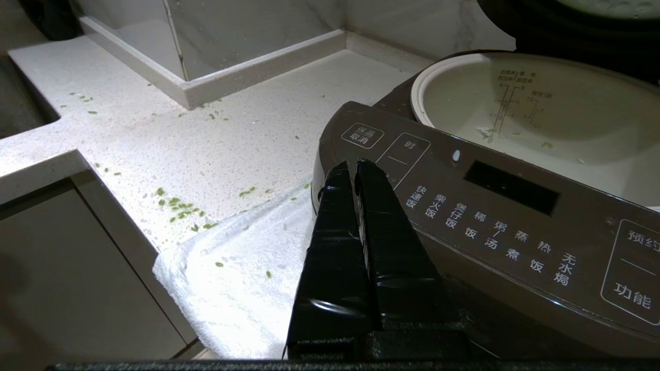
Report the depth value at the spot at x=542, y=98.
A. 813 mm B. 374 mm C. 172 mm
B
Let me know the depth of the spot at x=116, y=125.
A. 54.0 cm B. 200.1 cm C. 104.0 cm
A
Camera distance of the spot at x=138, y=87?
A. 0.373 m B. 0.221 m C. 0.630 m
C
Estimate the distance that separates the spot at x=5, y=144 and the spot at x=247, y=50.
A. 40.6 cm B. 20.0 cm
A
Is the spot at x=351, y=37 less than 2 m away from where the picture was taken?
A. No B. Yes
B
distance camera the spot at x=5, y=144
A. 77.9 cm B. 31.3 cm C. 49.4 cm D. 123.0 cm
C
